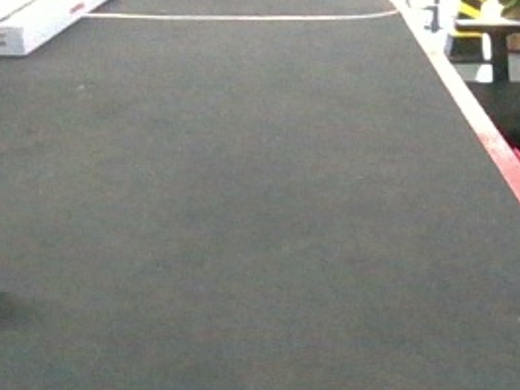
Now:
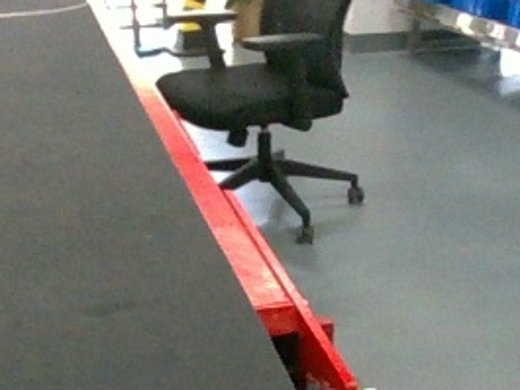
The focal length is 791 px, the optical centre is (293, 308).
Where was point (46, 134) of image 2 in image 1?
[375, 163]
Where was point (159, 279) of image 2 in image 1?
out of view
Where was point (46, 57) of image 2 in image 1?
[363, 70]
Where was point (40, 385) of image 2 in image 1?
out of view
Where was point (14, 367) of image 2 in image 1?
out of view
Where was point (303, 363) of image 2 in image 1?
out of view
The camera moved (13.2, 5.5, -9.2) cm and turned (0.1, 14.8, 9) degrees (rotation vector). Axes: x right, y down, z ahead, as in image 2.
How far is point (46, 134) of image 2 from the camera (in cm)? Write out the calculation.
In image 1: (375, 163)
Lens distortion: small
Without the rotation = (375, 163) rotated by (-0.1, -14.8, -9) degrees = (146, 168)
Shift in x = 146 - 46 = 100 px
Pixels from centre = 146 - 293 = -147 px
Depth = (focal length * move right - pixels from centre * move ahead) / shift = (791 * 13.2 - (-147) * (-9.2)) / 100 = (10441.2 - 1352.4) / 100 = 9088.8 / 100 = 90.9 cm
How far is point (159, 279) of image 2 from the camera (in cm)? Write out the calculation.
In image 1: out of view, so can't triangulate
Depth by eye: about 60.4 cm
